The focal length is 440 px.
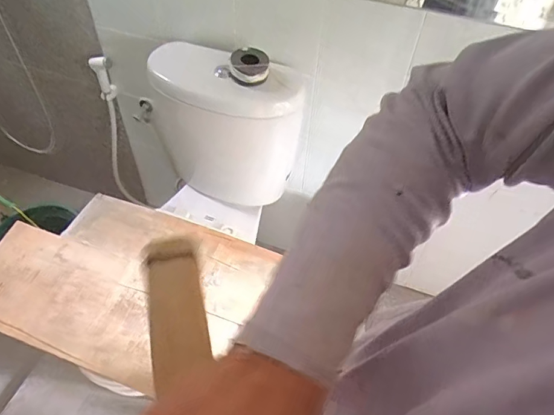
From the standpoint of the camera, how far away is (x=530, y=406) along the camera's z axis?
0.575 feet

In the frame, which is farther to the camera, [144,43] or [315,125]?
[315,125]

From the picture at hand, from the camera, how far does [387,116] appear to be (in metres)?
0.298

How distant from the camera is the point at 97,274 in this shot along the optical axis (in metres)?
0.996

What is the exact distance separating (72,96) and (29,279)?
0.597m

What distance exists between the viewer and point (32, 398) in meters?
1.258

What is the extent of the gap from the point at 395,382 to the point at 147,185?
1390 mm

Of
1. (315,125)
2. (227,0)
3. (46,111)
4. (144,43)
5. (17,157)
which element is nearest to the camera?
(227,0)

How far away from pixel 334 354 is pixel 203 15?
96.5cm

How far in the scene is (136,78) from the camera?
3.765 feet

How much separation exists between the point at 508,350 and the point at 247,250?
34.78 inches

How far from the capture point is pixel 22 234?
1.058m

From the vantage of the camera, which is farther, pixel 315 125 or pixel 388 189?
pixel 315 125

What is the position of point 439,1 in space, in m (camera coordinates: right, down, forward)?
(0.292, -0.371, 0.785)

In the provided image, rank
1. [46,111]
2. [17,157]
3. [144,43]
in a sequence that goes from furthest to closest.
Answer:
[17,157], [46,111], [144,43]

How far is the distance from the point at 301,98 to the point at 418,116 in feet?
2.406

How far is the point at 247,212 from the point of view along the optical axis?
1216mm

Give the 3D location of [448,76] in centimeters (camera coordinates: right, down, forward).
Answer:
(11.0, -8.4, 27.9)

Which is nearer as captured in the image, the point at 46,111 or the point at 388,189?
the point at 388,189

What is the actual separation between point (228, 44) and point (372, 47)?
0.343 meters

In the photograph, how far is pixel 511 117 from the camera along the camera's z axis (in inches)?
9.52

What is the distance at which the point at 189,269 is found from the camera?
0.316 m

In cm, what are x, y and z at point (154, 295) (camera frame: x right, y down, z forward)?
(-8.4, 6.0, 29.8)
